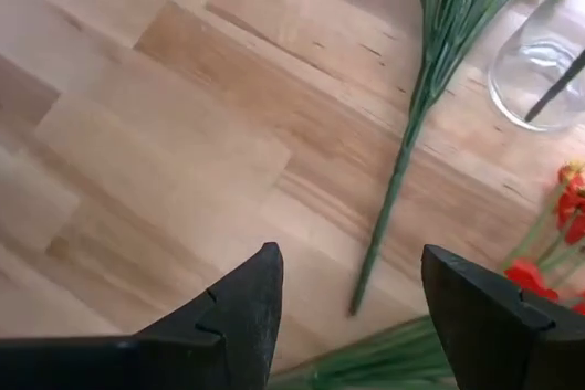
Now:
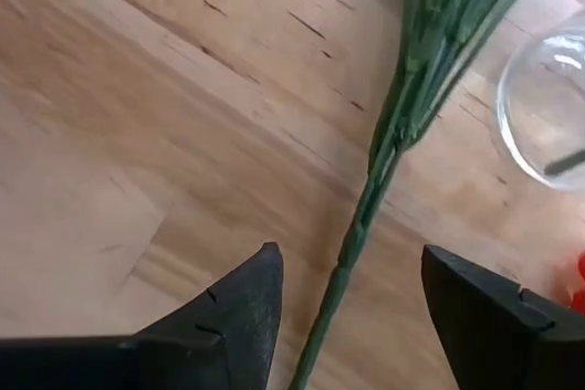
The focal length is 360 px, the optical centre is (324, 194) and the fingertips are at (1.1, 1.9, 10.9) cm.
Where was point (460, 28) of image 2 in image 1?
[455, 37]
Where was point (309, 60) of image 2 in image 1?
[372, 68]
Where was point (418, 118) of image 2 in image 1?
[435, 86]
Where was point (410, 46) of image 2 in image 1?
[427, 49]
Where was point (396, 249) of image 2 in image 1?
[429, 170]
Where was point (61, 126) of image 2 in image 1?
[239, 109]
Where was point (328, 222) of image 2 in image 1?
[387, 155]
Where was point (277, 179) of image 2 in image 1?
[356, 132]
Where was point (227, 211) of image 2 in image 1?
[328, 151]
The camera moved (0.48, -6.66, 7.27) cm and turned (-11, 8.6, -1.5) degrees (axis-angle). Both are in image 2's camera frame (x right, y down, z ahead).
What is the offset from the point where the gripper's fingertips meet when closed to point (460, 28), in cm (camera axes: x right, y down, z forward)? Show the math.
Match in image 1: (455, 37)
Lens distortion: small
Without the rotation = (455, 37) rotated by (11, -8.6, 1.5) degrees = (412, -41)
Parallax in y = -41 - 28 = -69 px
Pixels from centre = -41 - 194 = -235 px
Depth = (focal length * move down - pixels from centre * move ahead) / parallax = (360 * (-6.66) - (-235) * 7.27) / (-69) = (-2397.6 - (-1708.45)) / (-69) = -689.15 / (-69) = 10.0 cm
Right of the camera = (x - centre x) * depth / focal length = (460 - 324) * 10.0 / 360 = 3.8 cm
Down from the camera = (y - centre y) * depth / focal length = (28 - 194) * 10.0 / 360 = -4.6 cm
Offset = (right, down, depth) - fingertips = (3.8, -4.6, 10.0) - (1.1, 1.9, 10.9) = (2.7, -6.5, -0.9) cm
Between the fingers? no
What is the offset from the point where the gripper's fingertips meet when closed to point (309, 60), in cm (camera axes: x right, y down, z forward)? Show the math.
Match in image 1: (372, 68)
Lens distortion: small
Without the rotation = (372, 68) rotated by (11, -8.6, 1.5) degrees = (324, -14)
Parallax in y = -14 - 60 = -74 px
Pixels from centre = -14 - 194 = -208 px
Depth = (focal length * move down - pixels from centre * move ahead) / parallax = (360 * (-6.66) - (-208) * 7.27) / (-74) = (-2397.6 - (-1512.16)) / (-74) = -885.44 / (-74) = 12.0 cm
Right of the camera = (x - centre x) * depth / focal length = (309 - 324) * 12.0 / 360 = -0.5 cm
Down from the camera = (y - centre y) * depth / focal length = (60 - 194) * 12.0 / 360 = -4.5 cm
Offset = (right, down, depth) - fingertips = (-0.5, -4.5, 12.0) - (1.1, 1.9, 10.9) = (-1.6, -6.4, 1.1) cm
Between the fingers? no
